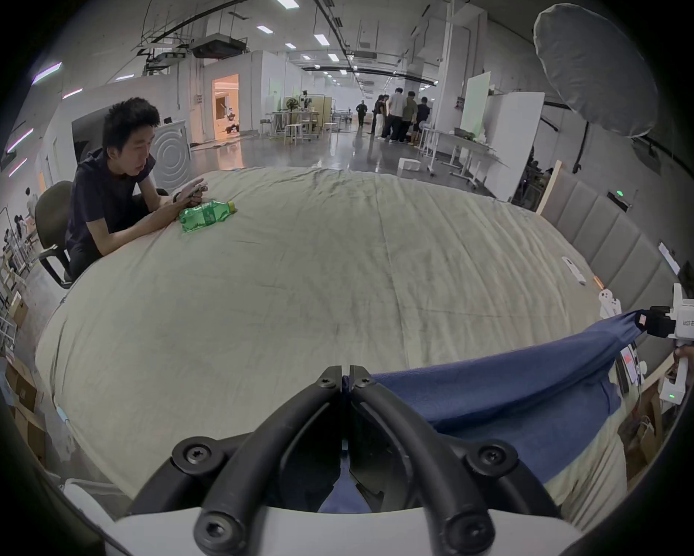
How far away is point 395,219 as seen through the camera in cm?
55.3

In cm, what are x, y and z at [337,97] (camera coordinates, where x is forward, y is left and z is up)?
(523.9, 30.7, 591.7)

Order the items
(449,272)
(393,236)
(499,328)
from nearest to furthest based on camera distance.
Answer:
(499,328), (449,272), (393,236)

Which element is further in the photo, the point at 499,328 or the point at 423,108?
the point at 423,108

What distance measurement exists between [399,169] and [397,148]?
2116mm

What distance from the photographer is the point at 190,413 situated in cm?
17.2

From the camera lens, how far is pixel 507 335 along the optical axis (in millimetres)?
300

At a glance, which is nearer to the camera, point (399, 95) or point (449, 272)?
point (449, 272)

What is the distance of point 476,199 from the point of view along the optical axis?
0.818m

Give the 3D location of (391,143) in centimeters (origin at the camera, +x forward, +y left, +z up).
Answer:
(488.4, -121.4, 363.4)

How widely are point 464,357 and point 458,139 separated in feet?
11.608

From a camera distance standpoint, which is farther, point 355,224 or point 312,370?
point 355,224

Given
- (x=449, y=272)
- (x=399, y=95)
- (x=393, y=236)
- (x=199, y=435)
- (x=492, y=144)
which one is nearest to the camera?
(x=199, y=435)

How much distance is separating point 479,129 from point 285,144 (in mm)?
4004

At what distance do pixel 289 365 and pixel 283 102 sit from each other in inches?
310.03

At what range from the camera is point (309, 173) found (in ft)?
2.666

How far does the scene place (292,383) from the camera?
0.751 feet

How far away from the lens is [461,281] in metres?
0.391

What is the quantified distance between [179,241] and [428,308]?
57.7 cm

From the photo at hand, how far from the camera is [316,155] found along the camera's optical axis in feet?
10.803

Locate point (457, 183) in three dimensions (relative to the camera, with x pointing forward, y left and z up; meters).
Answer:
(2.828, -1.749, 1.488)

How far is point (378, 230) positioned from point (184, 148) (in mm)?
2581

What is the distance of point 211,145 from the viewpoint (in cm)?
441.4
